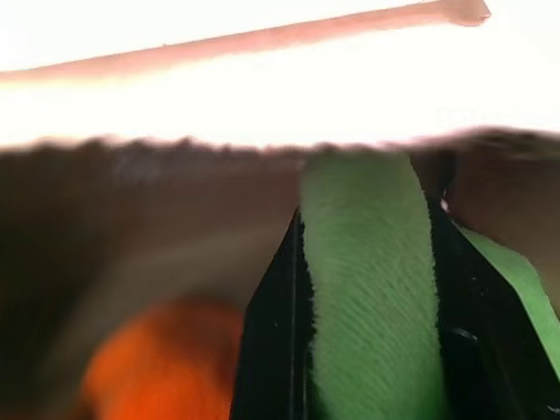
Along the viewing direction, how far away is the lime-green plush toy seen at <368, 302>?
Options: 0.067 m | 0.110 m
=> 0.067 m
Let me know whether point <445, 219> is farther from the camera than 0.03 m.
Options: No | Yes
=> Yes
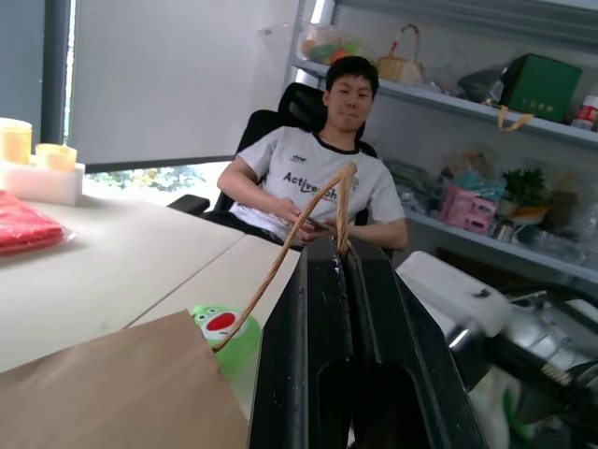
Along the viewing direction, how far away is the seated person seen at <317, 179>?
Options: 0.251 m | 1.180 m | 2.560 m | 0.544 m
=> 1.180 m
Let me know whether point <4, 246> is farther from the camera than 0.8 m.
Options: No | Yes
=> No
